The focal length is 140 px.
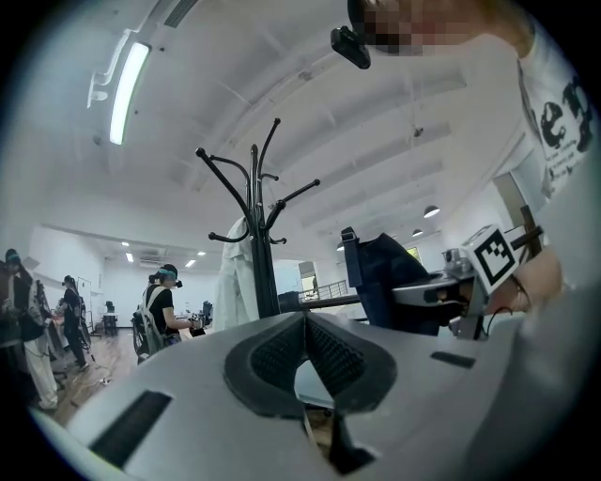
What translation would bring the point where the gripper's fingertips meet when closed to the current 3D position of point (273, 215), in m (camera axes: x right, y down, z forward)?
(-0.072, -0.109, 0.211)

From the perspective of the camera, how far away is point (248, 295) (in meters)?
0.396

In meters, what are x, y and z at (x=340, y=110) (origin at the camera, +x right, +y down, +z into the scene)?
(0.630, -2.103, 1.781)

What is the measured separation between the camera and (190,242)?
7.713 feet

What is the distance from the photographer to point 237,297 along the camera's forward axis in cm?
42.4

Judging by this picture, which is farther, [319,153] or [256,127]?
[319,153]

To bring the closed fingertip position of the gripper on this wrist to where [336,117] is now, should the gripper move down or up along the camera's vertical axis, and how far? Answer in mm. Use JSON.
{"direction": "up", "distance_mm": 2108}

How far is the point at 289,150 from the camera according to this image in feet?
8.038

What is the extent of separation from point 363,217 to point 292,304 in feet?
15.180

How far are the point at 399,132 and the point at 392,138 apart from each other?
182mm

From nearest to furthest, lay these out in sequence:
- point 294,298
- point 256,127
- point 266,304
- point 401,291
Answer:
point 401,291
point 266,304
point 294,298
point 256,127

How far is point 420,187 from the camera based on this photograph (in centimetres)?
350.0

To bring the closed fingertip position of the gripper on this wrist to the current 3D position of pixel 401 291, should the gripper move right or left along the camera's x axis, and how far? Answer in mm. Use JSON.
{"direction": "right", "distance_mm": 141}

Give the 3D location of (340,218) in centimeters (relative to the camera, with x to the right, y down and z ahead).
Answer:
(139.2, -76.2, 493.9)

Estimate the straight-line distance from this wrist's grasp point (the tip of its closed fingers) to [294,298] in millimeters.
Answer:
1237

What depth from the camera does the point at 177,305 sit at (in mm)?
4173

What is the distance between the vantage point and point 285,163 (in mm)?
2734

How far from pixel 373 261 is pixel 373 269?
0.012 meters

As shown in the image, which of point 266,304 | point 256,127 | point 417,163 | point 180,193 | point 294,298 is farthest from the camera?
point 417,163

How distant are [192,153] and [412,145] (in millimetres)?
4415

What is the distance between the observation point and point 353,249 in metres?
0.210

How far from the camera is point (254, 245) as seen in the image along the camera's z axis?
0.359m

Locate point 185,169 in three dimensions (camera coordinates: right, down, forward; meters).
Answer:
(-2.141, -1.296, 2.021)

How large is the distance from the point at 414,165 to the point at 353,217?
2.562 meters

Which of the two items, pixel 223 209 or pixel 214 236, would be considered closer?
pixel 214 236

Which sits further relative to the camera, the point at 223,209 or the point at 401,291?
the point at 223,209

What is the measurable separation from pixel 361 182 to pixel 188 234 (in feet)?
14.174
